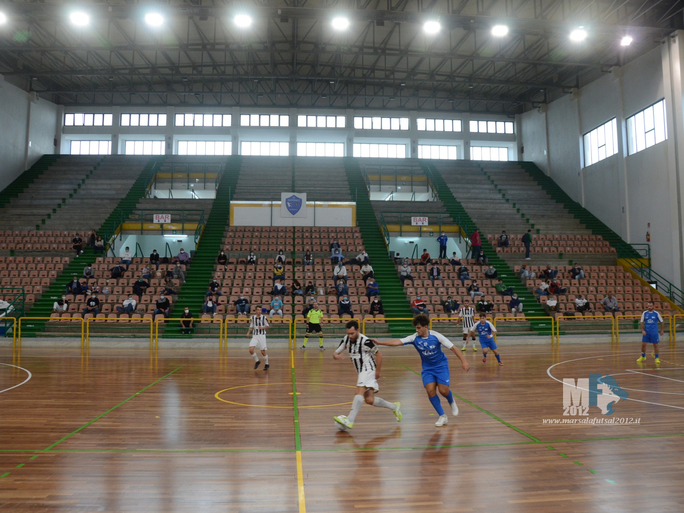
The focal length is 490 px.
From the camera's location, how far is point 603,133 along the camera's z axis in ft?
103

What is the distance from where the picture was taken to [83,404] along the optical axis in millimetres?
9023

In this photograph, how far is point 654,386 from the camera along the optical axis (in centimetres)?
1075

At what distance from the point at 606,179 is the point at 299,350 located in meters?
24.0

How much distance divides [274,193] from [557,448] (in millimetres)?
28543

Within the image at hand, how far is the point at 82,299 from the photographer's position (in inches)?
852

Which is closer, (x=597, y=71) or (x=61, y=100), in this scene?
(x=597, y=71)

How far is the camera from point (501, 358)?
52.6ft

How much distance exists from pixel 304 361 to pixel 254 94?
2917 cm

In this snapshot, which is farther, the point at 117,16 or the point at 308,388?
the point at 117,16

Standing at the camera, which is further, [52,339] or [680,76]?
[680,76]

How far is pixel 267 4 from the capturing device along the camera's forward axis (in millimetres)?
26228

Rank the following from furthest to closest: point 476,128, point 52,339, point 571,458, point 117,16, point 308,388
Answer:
1. point 476,128
2. point 117,16
3. point 52,339
4. point 308,388
5. point 571,458

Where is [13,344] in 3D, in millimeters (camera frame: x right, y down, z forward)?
(-11885, 3181, 17714)

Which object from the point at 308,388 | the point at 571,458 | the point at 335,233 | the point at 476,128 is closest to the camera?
the point at 571,458

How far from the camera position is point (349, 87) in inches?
1582

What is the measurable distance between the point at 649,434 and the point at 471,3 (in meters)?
26.6

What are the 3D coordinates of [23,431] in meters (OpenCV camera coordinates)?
(-4.65, 2.56, 7.14)

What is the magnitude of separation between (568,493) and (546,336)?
1705 centimetres

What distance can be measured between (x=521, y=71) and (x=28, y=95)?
35.8 metres

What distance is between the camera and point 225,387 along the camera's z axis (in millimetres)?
10894

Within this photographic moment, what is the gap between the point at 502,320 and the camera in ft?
72.0

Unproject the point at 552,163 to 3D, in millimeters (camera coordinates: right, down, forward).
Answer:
(16300, -7175, 37872)
